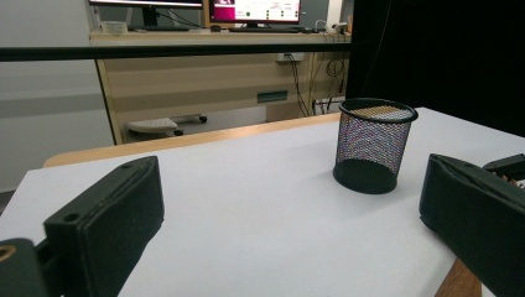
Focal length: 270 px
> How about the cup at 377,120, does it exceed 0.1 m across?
No.
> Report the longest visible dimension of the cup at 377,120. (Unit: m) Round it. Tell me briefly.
Looks like 0.13 m.
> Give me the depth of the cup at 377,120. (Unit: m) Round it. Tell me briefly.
Estimated at 0.29 m.
